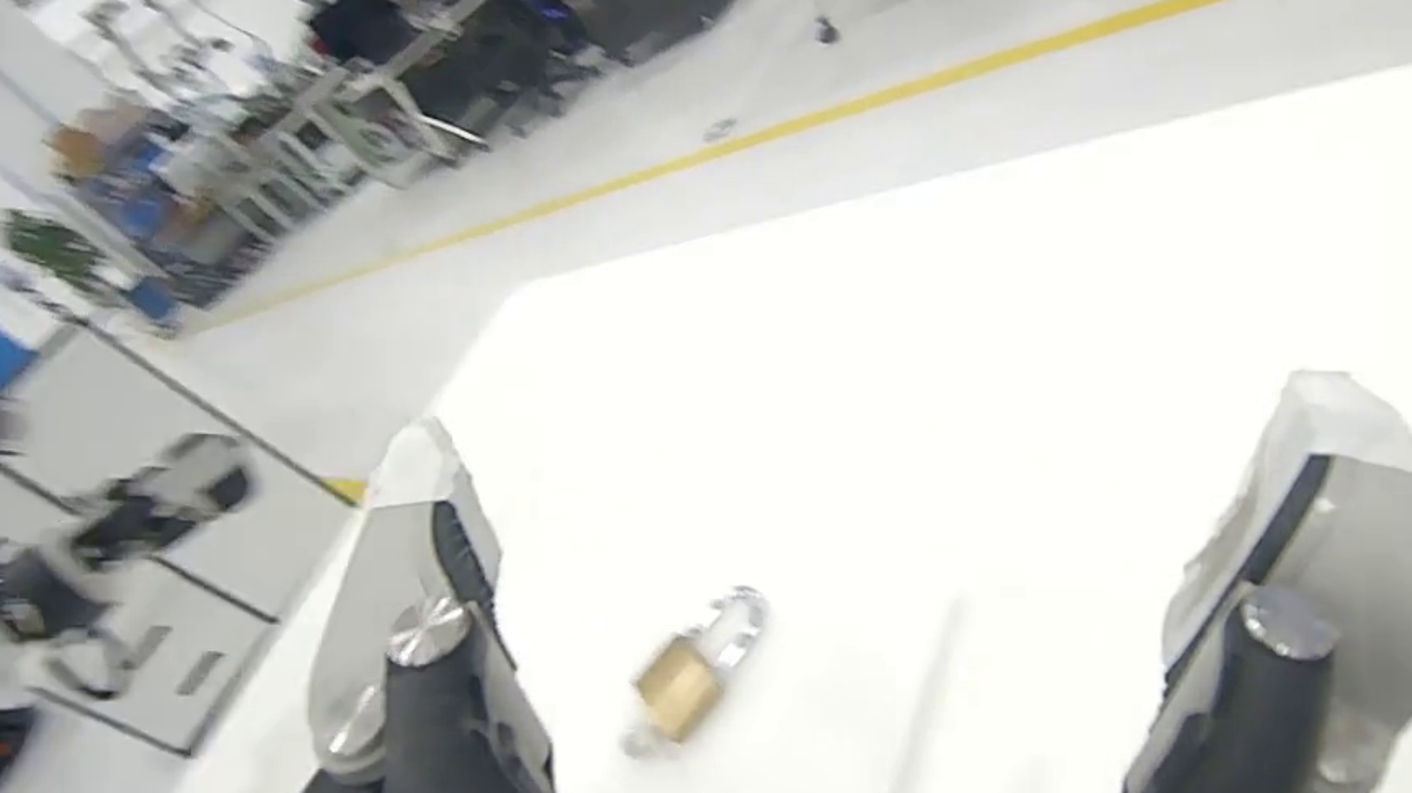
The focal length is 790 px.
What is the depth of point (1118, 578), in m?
0.309
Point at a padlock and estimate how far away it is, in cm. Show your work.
Location: (679, 687)
Edge pixels: (626, 748), (760, 596)
Size in the image = √((760 − 626)² + (748 − 596)²) = 203 px
Actual size ≈ 9.8 cm
Depth = focal length × actual size ÷ size in the image = 790 × 9.8 ÷ 203 = 38.1 cm
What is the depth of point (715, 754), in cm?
35.0
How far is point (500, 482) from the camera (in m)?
0.604
